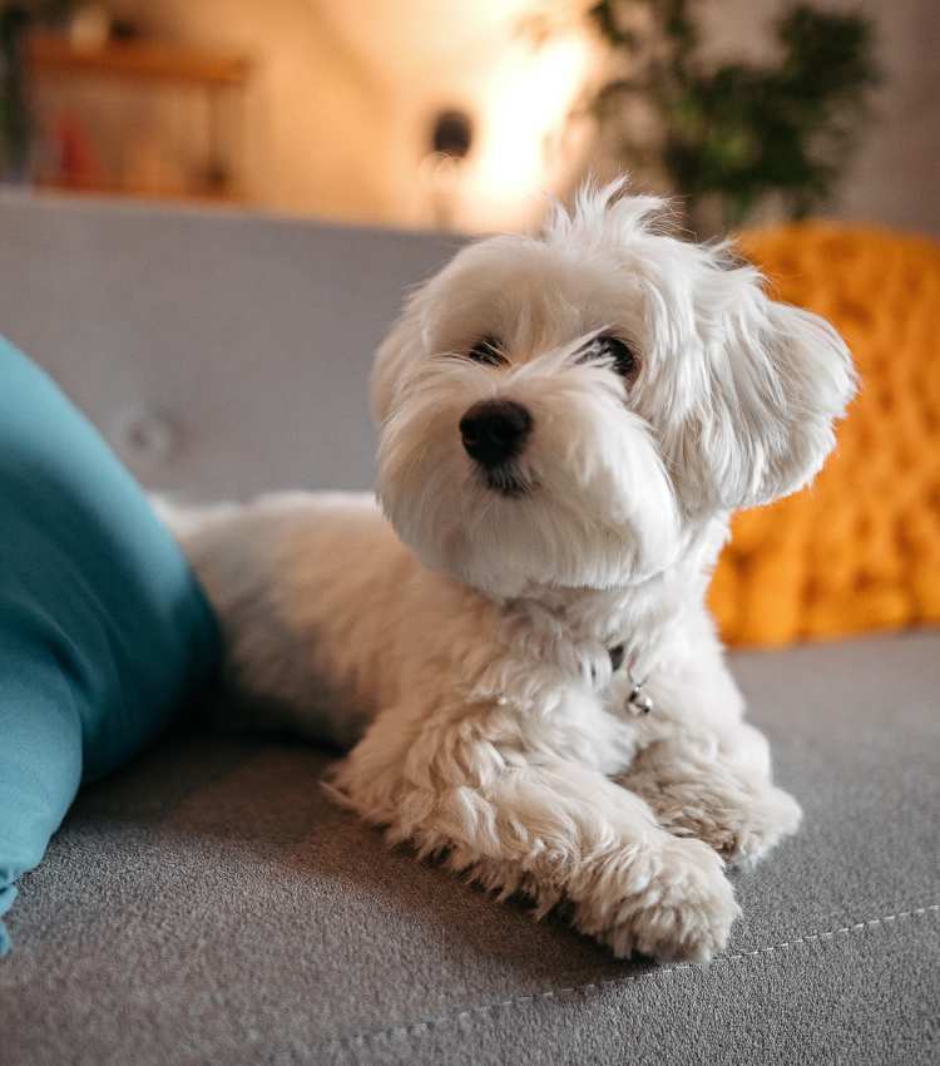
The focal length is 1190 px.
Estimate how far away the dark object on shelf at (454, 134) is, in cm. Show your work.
Edges: (453, 109), (453, 160)
True span ≈ 5.8 cm
Apparent span = 160 − 109 = 51 px
Depth = focal length × true span ÷ apparent span = 1190 × 5.8 ÷ 51 = 135.3 cm
